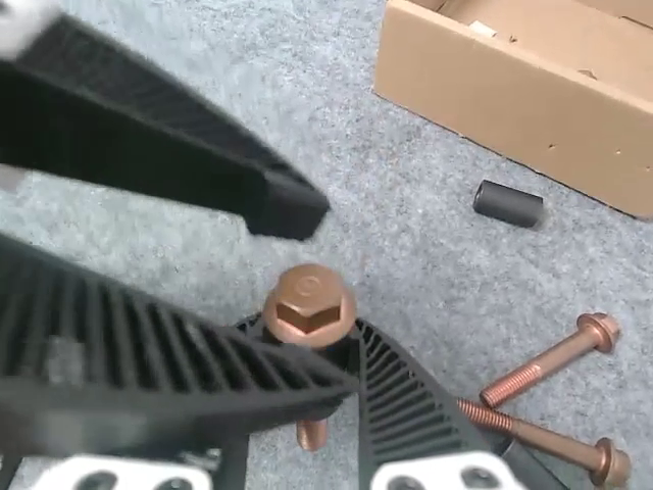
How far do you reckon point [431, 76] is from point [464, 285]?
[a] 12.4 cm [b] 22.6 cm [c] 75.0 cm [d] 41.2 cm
[a]
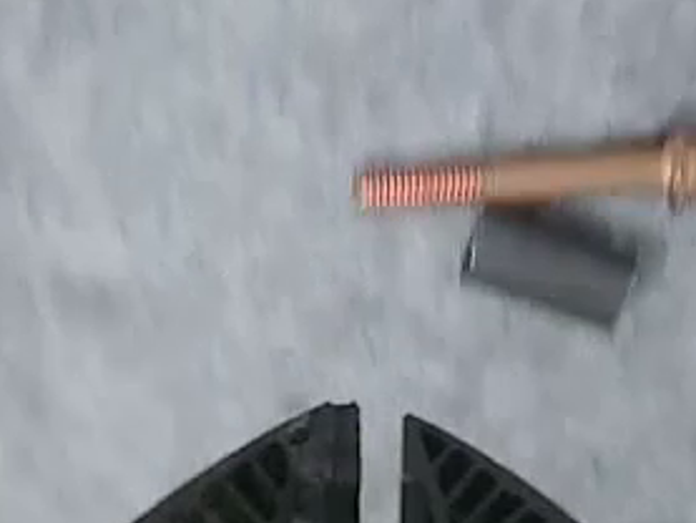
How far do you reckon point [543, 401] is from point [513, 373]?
0.9 cm
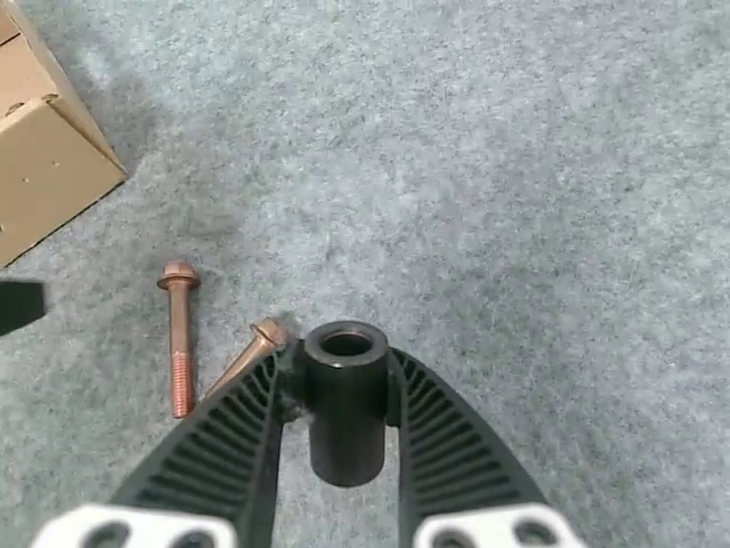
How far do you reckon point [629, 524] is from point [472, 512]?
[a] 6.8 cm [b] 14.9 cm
[b]
